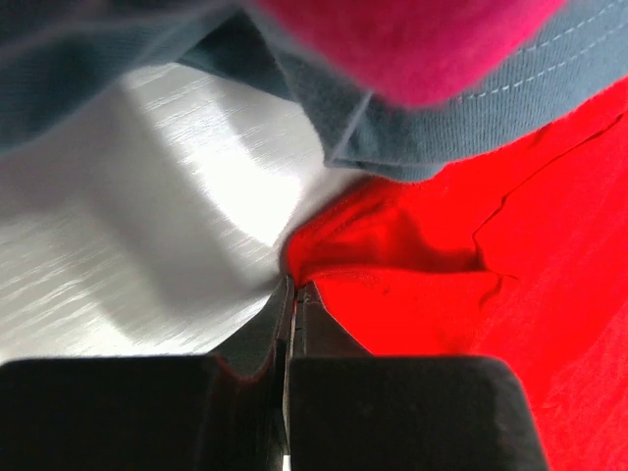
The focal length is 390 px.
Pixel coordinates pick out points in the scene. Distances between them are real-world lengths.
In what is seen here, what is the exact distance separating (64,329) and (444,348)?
0.172 metres

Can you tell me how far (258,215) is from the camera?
5.55 inches

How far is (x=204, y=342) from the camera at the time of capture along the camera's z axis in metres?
0.145

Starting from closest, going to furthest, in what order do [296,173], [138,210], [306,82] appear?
[306,82]
[138,210]
[296,173]

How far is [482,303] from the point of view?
0.205 m

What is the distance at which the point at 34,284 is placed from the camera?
11.4 centimetres

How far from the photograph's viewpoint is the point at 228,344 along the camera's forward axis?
85 millimetres

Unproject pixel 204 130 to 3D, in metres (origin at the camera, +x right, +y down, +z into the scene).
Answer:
(-0.036, -0.036, 0.124)

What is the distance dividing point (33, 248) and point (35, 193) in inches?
0.64

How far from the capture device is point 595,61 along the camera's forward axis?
7.0 cm

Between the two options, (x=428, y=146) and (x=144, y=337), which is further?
(x=144, y=337)

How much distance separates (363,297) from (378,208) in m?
0.041

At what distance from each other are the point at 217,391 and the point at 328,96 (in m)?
0.059

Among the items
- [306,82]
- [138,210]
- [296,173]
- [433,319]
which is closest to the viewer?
[306,82]

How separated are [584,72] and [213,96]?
0.325ft

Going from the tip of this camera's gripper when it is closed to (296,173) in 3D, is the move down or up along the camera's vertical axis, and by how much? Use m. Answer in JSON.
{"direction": "up", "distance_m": 0.044}

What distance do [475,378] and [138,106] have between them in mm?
117

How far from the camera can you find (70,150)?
0.358ft

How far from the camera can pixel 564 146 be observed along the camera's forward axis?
203 millimetres

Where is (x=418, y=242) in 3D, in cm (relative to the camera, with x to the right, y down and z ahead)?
(4.7, 0.1, 17.7)

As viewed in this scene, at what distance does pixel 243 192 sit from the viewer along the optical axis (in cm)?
13.6

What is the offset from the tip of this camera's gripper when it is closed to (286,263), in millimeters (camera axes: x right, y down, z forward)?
(-6, -10, 3)

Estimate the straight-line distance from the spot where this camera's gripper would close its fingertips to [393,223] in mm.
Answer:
52

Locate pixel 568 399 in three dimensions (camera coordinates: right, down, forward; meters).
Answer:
(0.188, 0.119, 0.284)

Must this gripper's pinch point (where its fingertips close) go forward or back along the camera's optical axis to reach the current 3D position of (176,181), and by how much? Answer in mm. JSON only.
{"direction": "back", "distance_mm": 25}

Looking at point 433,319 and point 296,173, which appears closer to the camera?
point 296,173
